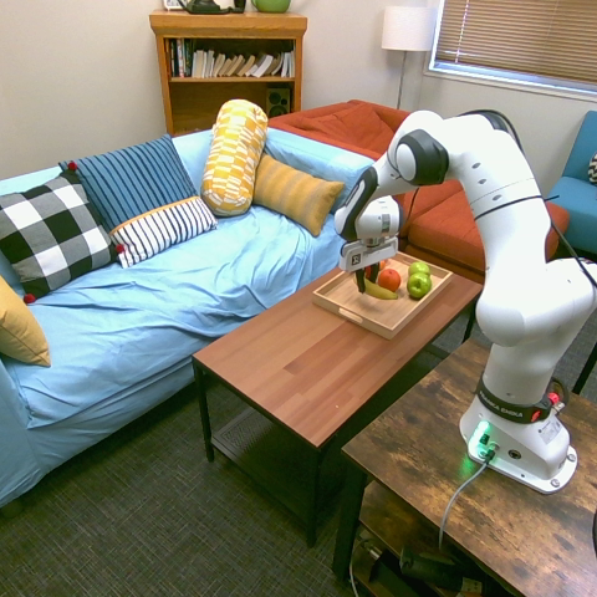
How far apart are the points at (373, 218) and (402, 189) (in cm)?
16.1
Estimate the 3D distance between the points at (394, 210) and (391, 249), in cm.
22.5
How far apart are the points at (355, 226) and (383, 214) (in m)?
0.085
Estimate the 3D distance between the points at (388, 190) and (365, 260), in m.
0.349
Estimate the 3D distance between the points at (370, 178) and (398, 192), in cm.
7.1
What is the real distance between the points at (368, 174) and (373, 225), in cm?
16.7
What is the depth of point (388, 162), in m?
1.079
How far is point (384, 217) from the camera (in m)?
1.253
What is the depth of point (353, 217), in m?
1.208
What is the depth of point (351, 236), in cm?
125.5
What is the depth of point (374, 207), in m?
1.259
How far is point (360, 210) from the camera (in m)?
1.180
